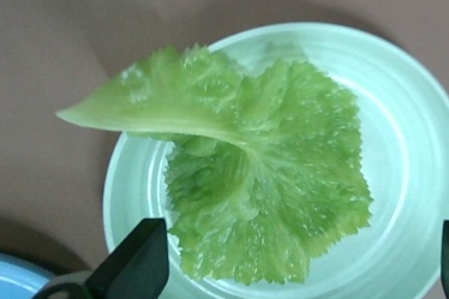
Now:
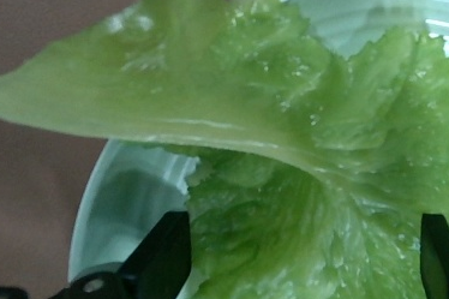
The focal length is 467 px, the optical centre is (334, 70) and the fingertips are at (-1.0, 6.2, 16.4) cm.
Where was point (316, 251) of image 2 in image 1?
[244, 189]
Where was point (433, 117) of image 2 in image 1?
[314, 108]
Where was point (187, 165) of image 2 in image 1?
[167, 147]
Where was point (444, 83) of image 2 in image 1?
[319, 87]
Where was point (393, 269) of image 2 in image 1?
[299, 204]
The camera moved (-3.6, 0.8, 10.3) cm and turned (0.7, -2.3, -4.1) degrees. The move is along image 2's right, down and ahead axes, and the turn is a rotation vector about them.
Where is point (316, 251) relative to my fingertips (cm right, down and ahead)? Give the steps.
Match in image 1: (244, 189)
Lens distortion: small
Without the rotation = (244, 189) rotated by (-0.7, 2.3, 4.1) degrees = (255, 188)
Parallax in y = 188 - 251 = -63 px
Pixels from centre = 188 - 70 = 118 px
Depth = (focal length * move down - pixels from centre * move ahead) / parallax = (467 * 0.8 - 118 * 10.3) / (-63) = (373.6 - 1215.4) / (-63) = -841.8 / (-63) = 13.4 cm
Right of the camera = (x - centre x) * depth / focal length = (316 - 334) * 13.4 / 467 = -0.5 cm
Down from the camera = (y - centre y) * depth / focal length = (251 - 70) * 13.4 / 467 = 5.2 cm
Offset = (right, down, depth) - fingertips = (-0.5, 5.2, 13.4) - (-1.0, 6.2, 16.4) = (0.5, -1.0, -3.0) cm
Between the fingers? maybe
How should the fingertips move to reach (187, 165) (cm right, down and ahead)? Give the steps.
Match in image 1: (167, 147)
Lens distortion: small
Without the rotation = (167, 147) rotated by (-0.7, 2.3, 4.1) degrees = (182, 140)
Parallax in y = 140 - 165 = -25 px
Pixels from centre = 140 - 70 = 70 px
Depth = (focal length * move down - pixels from centre * move ahead) / parallax = (467 * 0.8 - 70 * 10.3) / (-25) = (373.6 - 721) / (-25) = -347.4 / (-25) = 13.9 cm
Right of the camera = (x - centre x) * depth / focal length = (187 - 334) * 13.9 / 467 = -4.4 cm
Down from the camera = (y - centre y) * depth / focal length = (165 - 70) * 13.9 / 467 = 2.8 cm
Offset = (right, down, depth) - fingertips = (-4.4, 2.8, 13.9) - (-1.0, 6.2, 16.4) = (-3.4, -3.4, -2.5) cm
Between the fingers? no
